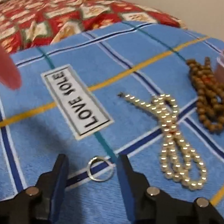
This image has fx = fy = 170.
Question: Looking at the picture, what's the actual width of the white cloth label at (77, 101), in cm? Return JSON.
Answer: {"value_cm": 3.6}

